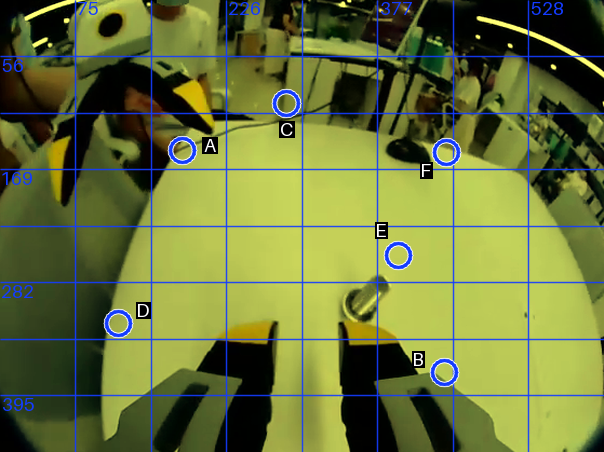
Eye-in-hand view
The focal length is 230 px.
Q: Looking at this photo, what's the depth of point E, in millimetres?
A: 277 mm.
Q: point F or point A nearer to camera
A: Point A.
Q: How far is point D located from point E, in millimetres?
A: 346 mm.
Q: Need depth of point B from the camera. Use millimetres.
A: 179 mm.
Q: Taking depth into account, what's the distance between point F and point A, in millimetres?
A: 638 mm.
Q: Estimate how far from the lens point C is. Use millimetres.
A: 2045 mm.
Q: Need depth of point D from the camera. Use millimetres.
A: 172 mm.
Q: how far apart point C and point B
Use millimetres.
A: 2345 mm.
